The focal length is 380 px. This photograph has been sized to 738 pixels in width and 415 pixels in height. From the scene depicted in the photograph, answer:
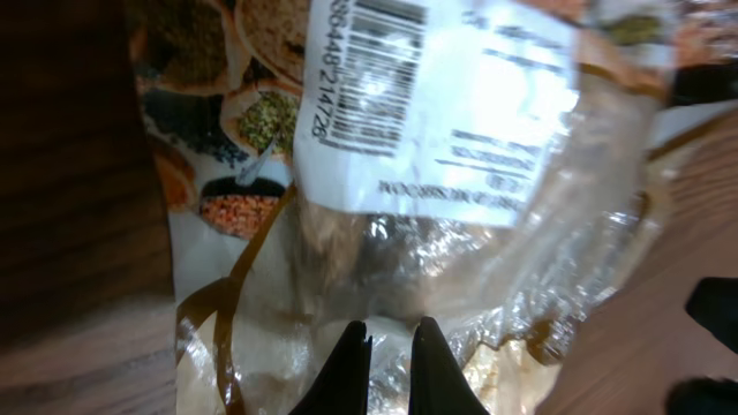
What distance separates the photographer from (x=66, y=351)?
75mm

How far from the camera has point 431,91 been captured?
81mm

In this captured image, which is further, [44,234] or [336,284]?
[336,284]

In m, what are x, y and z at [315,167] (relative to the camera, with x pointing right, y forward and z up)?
(-0.012, 0.082, 0.009)

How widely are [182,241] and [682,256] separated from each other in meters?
0.28

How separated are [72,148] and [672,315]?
1.125ft

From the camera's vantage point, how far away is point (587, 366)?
8.67 inches

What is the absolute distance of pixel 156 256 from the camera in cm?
7.7

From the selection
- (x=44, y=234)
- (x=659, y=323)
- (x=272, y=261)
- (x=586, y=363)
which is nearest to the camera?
(x=44, y=234)

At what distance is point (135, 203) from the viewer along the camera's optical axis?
7.1cm

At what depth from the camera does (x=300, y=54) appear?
71 mm

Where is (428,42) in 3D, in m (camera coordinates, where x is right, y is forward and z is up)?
(0.012, 0.076, 0.034)

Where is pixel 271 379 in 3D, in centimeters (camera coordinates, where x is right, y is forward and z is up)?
(-2.5, 9.5, -4.4)

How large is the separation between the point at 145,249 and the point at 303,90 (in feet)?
0.15

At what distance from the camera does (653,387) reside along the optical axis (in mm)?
308

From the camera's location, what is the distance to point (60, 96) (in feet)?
0.20

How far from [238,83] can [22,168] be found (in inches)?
1.49

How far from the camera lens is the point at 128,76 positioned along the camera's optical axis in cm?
6.3

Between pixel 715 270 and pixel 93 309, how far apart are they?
364 millimetres

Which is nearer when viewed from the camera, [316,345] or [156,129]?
[156,129]

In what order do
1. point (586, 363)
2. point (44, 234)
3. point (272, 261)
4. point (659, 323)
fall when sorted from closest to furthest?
point (44, 234), point (272, 261), point (586, 363), point (659, 323)

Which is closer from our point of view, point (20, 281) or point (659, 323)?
point (20, 281)
